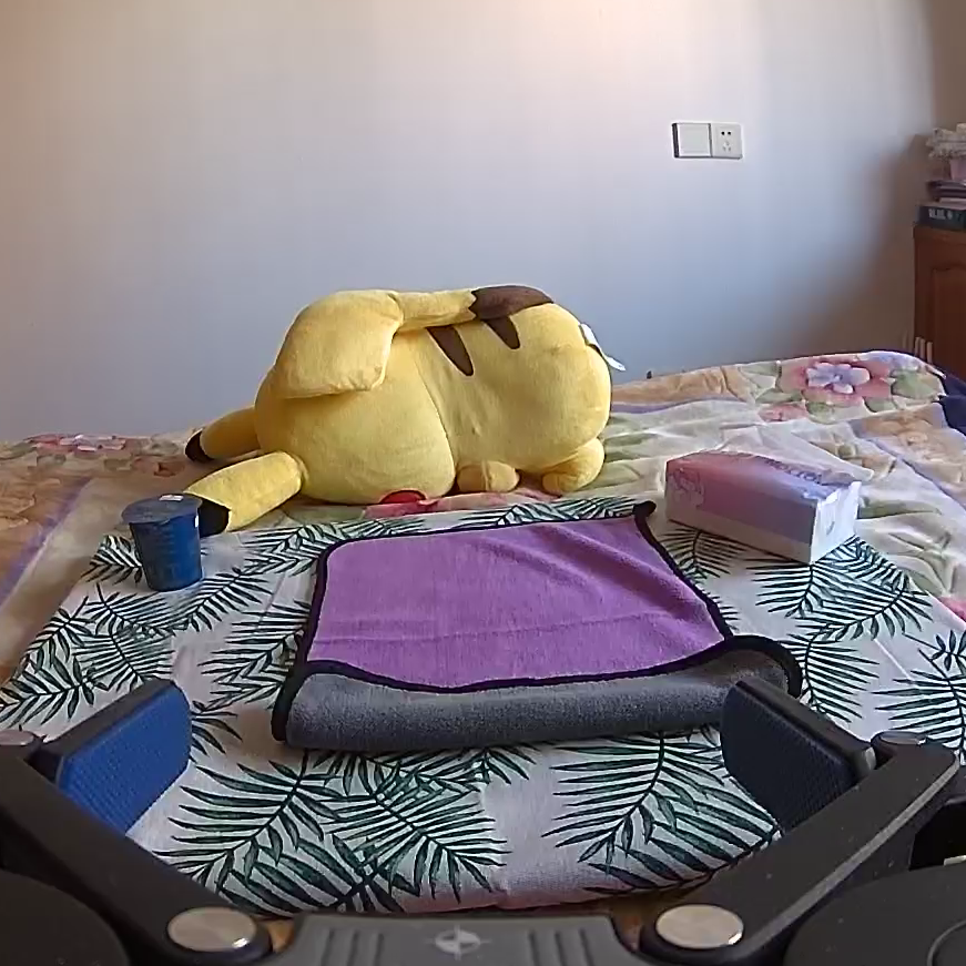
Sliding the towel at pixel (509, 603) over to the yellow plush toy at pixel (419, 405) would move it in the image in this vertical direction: up.
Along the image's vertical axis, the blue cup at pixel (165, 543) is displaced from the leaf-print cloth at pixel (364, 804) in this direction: up.
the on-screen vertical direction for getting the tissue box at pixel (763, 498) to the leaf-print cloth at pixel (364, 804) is down
